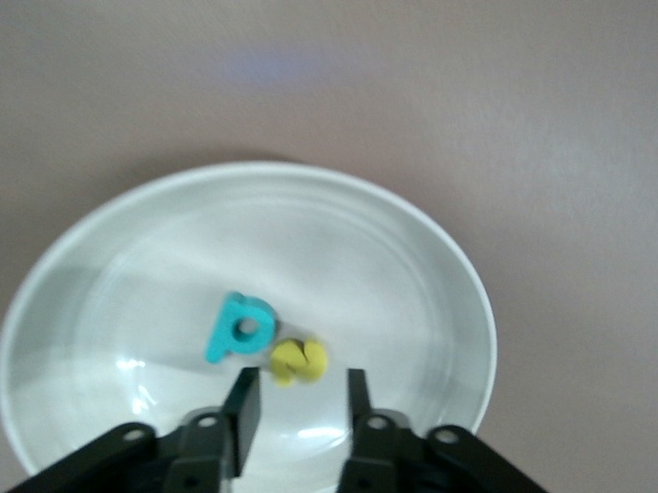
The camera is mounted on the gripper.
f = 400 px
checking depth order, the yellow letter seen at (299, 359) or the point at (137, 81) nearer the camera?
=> point at (137, 81)
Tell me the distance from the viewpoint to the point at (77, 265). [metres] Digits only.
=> 0.140
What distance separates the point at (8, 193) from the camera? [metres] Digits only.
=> 0.147
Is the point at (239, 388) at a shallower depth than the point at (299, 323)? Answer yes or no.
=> yes
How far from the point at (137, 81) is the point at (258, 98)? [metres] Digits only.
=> 0.043
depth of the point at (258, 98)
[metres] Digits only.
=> 0.149
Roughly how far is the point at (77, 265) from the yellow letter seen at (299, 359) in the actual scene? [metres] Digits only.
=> 0.097
